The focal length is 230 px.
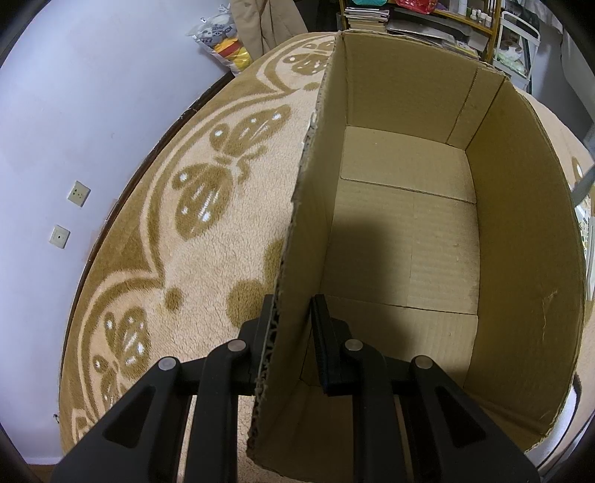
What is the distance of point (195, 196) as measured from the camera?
237mm

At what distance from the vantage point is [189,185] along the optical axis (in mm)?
246

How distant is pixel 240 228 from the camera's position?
204 millimetres

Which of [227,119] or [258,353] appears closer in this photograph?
[258,353]

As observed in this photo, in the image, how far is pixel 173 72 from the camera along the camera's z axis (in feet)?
2.334

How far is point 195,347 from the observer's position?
0.172 metres

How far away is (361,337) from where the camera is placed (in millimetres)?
148

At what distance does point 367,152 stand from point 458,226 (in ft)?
0.348

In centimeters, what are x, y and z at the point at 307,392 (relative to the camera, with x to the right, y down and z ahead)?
(0.9, 10.7, 13.9)

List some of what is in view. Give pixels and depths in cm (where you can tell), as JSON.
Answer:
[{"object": "lilac wall", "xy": [74, 111]}, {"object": "rug", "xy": [208, 238], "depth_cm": 21.0}, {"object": "cardboard box", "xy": [520, 230]}]

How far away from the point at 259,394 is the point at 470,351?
0.549 ft

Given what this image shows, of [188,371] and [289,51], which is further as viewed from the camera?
[289,51]

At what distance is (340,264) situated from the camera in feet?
0.551

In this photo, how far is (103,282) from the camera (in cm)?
23.1

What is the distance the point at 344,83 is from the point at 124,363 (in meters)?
0.354

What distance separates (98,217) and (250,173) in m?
0.976

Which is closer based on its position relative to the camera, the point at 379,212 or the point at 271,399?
the point at 271,399

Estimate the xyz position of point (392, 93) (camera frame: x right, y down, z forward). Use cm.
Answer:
(8.4, -12.8, 15.3)
